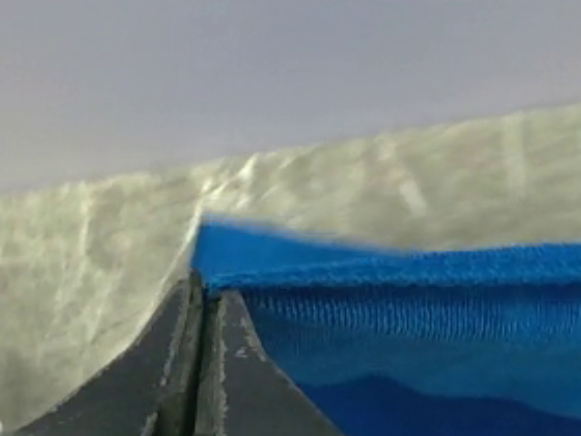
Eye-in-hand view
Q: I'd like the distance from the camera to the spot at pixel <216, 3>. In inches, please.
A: ~15.5 inches.
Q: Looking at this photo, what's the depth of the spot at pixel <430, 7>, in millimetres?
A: ~439 millimetres.
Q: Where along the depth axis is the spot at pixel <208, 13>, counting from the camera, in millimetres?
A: ~399 millimetres.
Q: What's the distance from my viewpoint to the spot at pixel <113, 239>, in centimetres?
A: ~47.4 centimetres.
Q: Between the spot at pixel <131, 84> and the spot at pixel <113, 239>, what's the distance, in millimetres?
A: ~97 millimetres.
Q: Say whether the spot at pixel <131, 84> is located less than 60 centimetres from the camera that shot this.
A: Yes.
